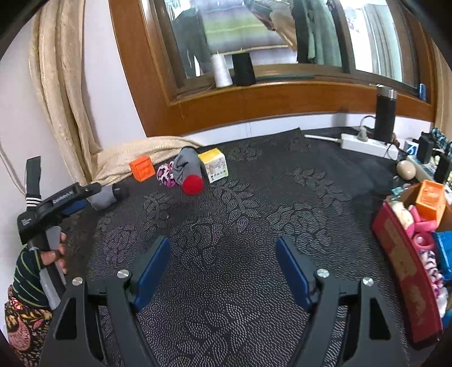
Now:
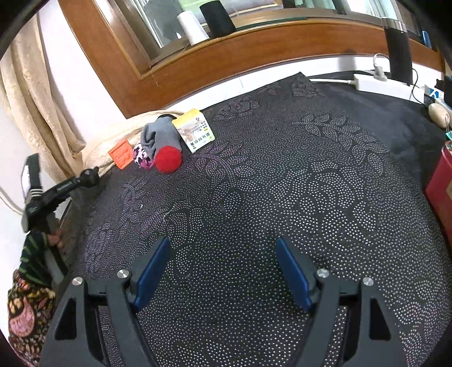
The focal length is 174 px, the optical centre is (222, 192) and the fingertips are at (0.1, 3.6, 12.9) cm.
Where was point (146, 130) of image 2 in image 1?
[179, 158]
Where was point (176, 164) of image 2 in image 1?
[200, 190]
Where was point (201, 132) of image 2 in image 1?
[220, 169]
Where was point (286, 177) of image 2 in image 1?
[278, 211]
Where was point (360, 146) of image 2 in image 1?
[329, 195]
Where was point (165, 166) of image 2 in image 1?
[191, 190]
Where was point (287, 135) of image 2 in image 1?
[280, 182]
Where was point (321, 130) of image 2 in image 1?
[305, 181]
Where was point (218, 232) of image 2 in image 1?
[233, 240]
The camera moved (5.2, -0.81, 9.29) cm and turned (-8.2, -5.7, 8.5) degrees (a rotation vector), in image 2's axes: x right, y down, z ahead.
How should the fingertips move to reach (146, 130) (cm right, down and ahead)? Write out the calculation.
Same point in image 1: (179, 158)
Lens distortion: too large to triangulate
Depth by eye ≈ 23.7 cm
Right of the camera ≈ -11.7 cm
Down from the camera ≈ -9.5 cm
Offset = (right, down, depth) − fingertips = (-11.7, -9.5, 23.7) − (0.1, 3.6, 12.9) = (-11.8, -13.1, 10.8) cm
Between the fingers? no
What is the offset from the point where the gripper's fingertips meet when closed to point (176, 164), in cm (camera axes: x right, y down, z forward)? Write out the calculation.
Same point in image 1: (200, 190)
Lens distortion: small
Corrected for the turn = (200, 190) rotated by (8.2, 5.7, -8.5) degrees = (215, 167)
Disparity in x = 215 − 176 = 39 px
Pixels from centre = 215 − 222 = -7 px
Depth = (focal length × move right − pixels from centre × move ahead) ÷ disparity = (174 × 5.2 − (-7) × 9.29) ÷ 39 = (904.8 − (-65.03)) ÷ 39 = 969.83 ÷ 39 = 24.9 cm
Right of the camera = (x − centre x) × depth ÷ focal length = (176 − 222) × 24.9 ÷ 174 = -6.6 cm
Down from the camera = (y − centre y) × depth ÷ focal length = (164 − 192) × 24.9 ÷ 174 = -4.0 cm
Offset = (right, down, depth) − fingertips = (-6.6, -4.0, 24.9) − (0.1, 3.6, 12.9) = (-6.7, -7.6, 12.0) cm
Between the fingers? no
